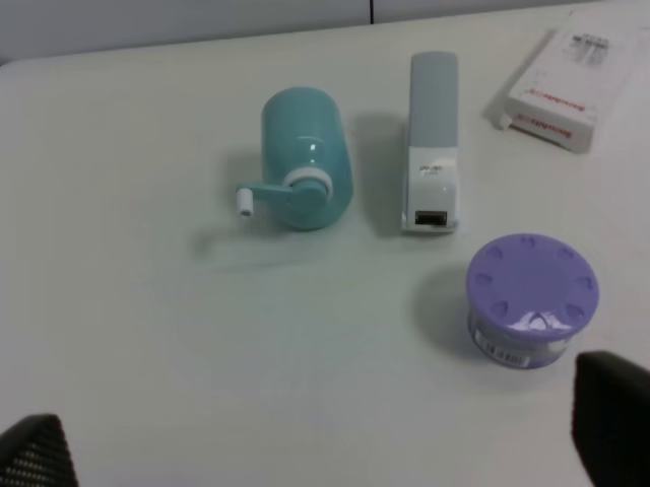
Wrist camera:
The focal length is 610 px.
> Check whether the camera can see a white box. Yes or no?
Yes
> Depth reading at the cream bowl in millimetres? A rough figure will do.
Not in the image
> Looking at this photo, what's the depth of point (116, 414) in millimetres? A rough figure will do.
401 mm
